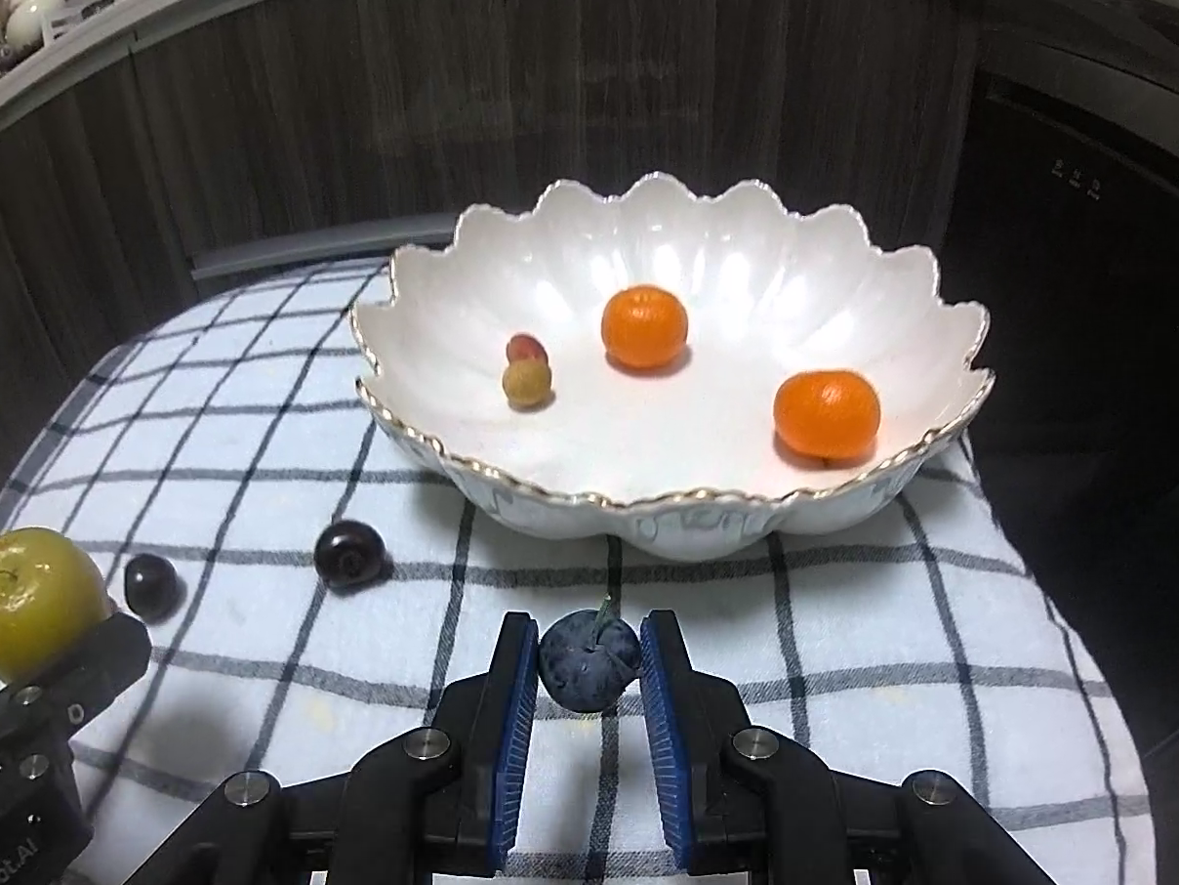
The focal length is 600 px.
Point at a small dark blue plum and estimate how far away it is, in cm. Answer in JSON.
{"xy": [588, 656], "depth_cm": 11.0}
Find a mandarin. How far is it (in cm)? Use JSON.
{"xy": [641, 321], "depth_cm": 28.7}
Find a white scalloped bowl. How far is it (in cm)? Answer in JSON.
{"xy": [674, 462], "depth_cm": 25.6}
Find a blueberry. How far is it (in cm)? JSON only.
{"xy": [348, 551], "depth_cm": 21.3}
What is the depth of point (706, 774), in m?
0.074
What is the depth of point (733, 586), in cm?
21.4
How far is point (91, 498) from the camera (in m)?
0.258
